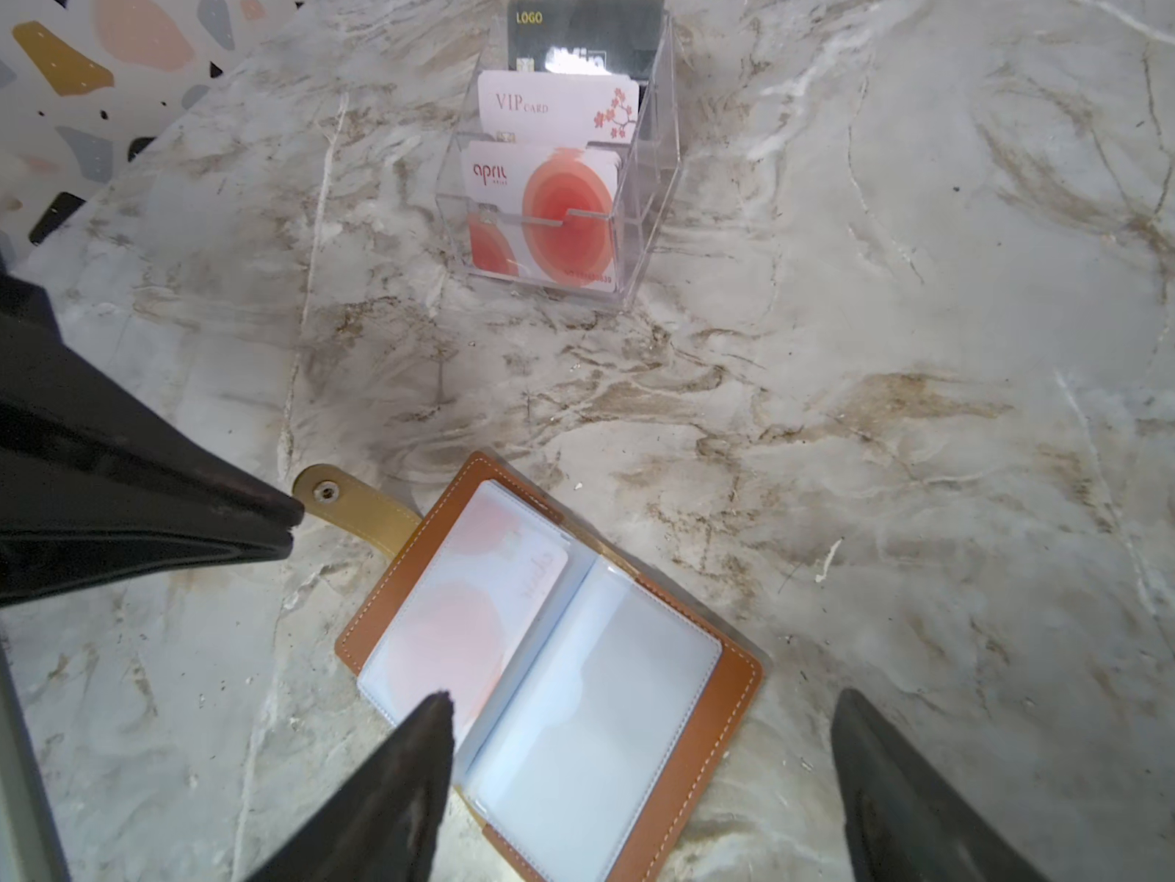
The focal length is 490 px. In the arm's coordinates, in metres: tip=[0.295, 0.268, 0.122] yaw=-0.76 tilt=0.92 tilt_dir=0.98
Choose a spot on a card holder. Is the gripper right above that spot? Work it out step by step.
Card holder: at (611, 711)
Spot straight below the gripper: (696, 700)
Error right in the picture ≈ -0.032 m
Error up in the picture ≈ -0.004 m
Picture right, in the arm's axes = (cos(yaw), sin(yaw)) = (cos(-0.76), sin(-0.76)) = (0.725, -0.689)
Picture up, in the arm's axes = (-sin(yaw), cos(yaw)) = (0.689, 0.725)
Move = error right · picture right + error up · picture up = -0.032 · (0.725, -0.689) + (-0.004) · (0.689, 0.725) = (-0.026, 0.019) m
Target = tip + move = (0.295, 0.268) + (-0.026, 0.019) = (0.269, 0.287) m
Distance to move = √((-0.026)² + 0.019²) = 0.032 m
Lined up (within 0.02 m)? 0.032 ≥ 0.02, so no
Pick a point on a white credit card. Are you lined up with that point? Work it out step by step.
White credit card: at (537, 108)
Spot straight below the gripper: (696, 700)
Error right in the picture ≈ -0.057 m
Error up in the picture ≈ 0.243 m
Picture right, in the arm's axes = (cos(yaw), sin(yaw)) = (cos(-0.76), sin(-0.76)) = (0.725, -0.689)
Picture up, in the arm's axes = (-sin(yaw), cos(yaw)) = (0.689, 0.725)
Move = error right · picture right + error up · picture up = -0.057 · (0.725, -0.689) + 0.243 · (0.689, 0.725) = (0.126, 0.215) m
Target = tip + move = (0.295, 0.268) + (0.126, 0.215) = (0.421, 0.483) m
Distance to move = √(0.126² + 0.215²) = 0.249 m
Lined up (within 0.02 m)? 0.249 ≥ 0.02, so no
